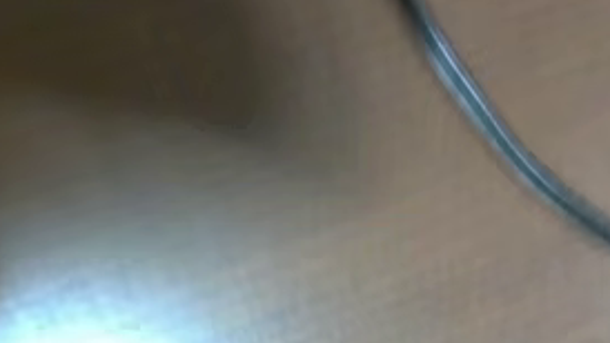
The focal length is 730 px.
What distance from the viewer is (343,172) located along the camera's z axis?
0.15m

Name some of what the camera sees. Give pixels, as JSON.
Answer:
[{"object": "black cord", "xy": [551, 199]}]

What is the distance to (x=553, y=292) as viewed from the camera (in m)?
0.18

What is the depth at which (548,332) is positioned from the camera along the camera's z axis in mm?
179

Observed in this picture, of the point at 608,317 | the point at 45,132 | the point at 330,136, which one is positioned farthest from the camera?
the point at 608,317

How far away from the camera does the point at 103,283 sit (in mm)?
128

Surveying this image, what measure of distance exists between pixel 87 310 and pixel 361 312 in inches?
2.27

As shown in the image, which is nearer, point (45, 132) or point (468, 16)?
point (45, 132)

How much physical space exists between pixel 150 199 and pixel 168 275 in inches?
0.58

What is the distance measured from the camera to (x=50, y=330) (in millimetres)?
125

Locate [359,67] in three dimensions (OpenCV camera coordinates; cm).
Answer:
(1.1, -2.0, 14.5)

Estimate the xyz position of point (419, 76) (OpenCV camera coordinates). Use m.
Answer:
(0.023, -0.019, 0.152)

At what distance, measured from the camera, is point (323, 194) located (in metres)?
0.14

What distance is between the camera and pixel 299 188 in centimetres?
14.3

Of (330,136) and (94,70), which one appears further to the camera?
(330,136)

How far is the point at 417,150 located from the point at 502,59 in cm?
2.8

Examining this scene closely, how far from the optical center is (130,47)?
12.5 cm
